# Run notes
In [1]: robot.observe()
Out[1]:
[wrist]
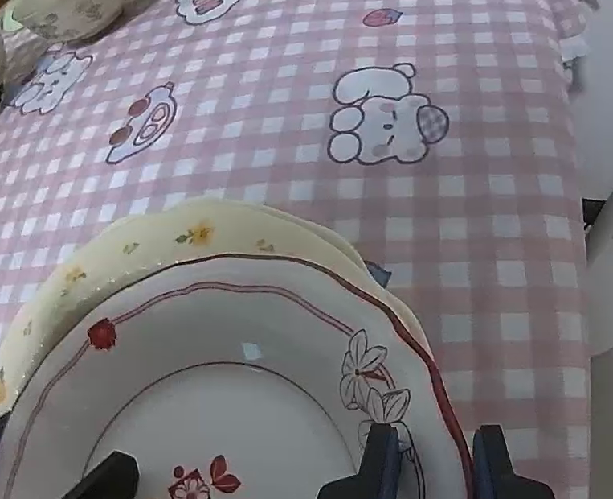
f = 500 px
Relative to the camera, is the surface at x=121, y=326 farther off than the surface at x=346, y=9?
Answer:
no
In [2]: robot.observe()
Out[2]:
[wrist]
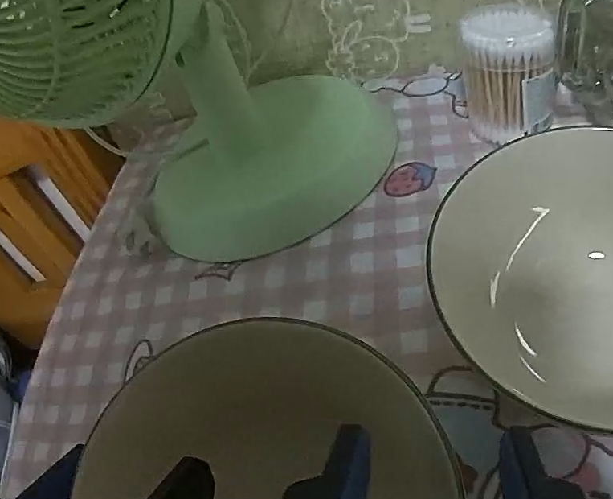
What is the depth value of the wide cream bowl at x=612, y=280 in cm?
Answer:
17.5
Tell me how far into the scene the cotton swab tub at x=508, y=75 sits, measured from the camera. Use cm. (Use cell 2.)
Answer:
24.5
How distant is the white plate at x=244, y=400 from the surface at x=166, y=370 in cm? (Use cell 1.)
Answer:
3.4
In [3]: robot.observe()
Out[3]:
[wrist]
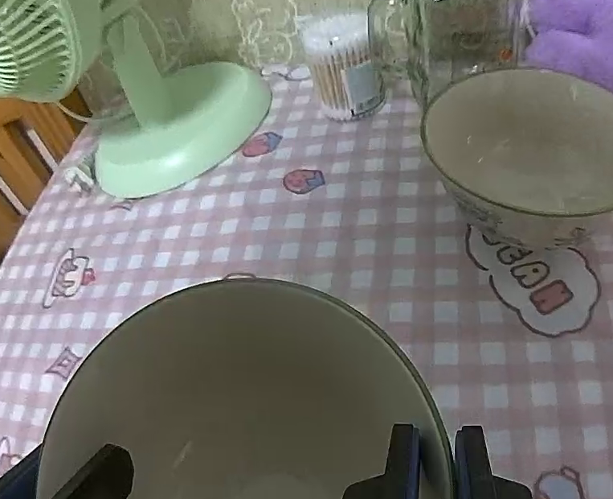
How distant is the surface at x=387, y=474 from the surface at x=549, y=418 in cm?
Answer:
15.6
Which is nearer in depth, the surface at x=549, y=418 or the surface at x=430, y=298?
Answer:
surface at x=549, y=418
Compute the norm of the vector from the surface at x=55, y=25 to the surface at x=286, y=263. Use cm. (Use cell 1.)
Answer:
34.9
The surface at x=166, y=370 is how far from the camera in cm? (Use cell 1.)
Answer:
17.2
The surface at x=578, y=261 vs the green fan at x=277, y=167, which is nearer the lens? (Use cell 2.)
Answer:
surface at x=578, y=261
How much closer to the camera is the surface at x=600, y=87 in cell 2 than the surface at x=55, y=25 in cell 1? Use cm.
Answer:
10.6
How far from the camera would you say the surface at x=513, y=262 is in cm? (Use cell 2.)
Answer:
17.6
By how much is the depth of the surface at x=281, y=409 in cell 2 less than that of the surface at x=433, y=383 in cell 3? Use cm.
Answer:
7.7
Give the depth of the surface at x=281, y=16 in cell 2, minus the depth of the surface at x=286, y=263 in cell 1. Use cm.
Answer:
19.6
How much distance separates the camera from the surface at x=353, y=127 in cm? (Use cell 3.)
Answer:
37.5
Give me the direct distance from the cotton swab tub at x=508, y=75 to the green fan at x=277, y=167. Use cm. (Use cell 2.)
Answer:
14.3
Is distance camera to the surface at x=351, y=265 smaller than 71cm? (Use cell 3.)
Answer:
yes
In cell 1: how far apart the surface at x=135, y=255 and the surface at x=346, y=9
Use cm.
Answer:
23.1
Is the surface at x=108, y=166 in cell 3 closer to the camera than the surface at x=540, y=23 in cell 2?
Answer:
no
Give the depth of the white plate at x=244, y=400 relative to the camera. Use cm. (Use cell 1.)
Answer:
15.9
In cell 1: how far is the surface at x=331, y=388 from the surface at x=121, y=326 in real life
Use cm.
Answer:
8.5
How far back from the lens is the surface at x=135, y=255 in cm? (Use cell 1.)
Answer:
19.5
